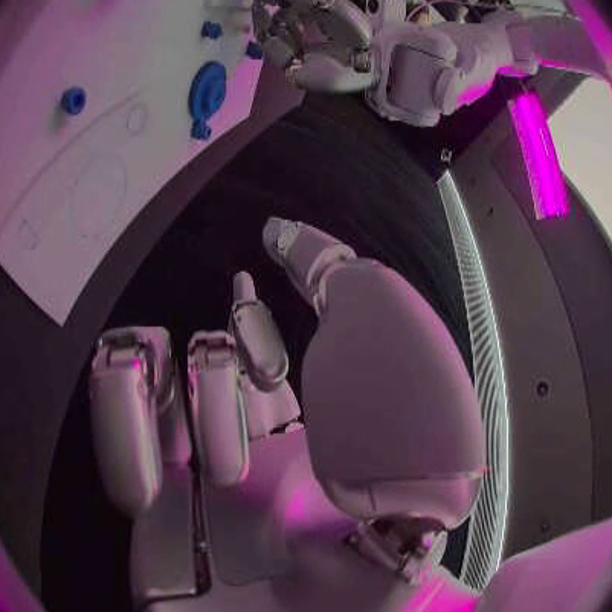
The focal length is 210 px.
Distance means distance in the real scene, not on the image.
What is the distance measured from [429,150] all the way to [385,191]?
1971 mm

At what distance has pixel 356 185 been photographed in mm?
1202

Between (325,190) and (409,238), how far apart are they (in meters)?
0.67

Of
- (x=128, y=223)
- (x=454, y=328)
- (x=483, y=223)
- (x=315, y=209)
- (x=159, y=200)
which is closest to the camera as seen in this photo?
(x=128, y=223)

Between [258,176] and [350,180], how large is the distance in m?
0.62

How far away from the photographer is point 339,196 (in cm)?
106.7

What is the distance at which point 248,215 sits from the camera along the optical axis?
0.75 metres

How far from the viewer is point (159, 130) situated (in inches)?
5.70

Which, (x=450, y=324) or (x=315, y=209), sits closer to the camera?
(x=315, y=209)

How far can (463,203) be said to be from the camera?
6.205 feet

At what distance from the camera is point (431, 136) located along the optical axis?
2.28 metres

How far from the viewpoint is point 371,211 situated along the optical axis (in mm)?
1170

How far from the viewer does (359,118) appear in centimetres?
188.3

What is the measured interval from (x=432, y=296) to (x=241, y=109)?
1288 mm

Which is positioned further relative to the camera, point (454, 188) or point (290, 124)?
point (454, 188)

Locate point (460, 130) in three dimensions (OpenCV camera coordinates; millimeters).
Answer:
(2143, -1965, 2021)

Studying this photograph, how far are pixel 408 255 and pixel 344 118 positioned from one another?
129.0 centimetres

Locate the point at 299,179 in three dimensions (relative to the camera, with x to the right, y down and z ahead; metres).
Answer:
(-0.029, -0.507, 0.966)

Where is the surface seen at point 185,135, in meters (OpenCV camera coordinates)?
(-0.140, -0.162, 0.187)

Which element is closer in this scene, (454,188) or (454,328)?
(454,328)

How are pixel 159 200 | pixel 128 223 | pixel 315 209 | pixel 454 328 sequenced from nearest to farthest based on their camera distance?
1. pixel 128 223
2. pixel 159 200
3. pixel 315 209
4. pixel 454 328

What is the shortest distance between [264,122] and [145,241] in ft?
1.18

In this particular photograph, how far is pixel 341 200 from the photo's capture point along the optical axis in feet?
3.47
